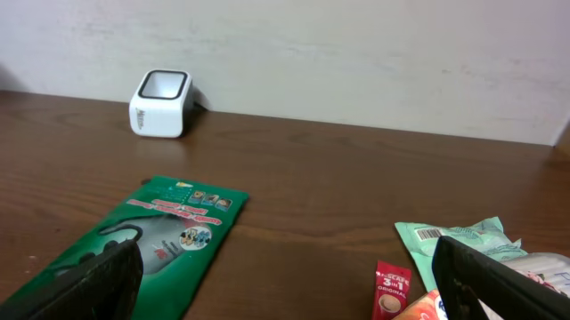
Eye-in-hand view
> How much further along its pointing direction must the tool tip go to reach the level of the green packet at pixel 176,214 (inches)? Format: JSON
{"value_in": 7.7}
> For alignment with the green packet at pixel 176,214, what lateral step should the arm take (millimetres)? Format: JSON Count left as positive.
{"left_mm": 119}
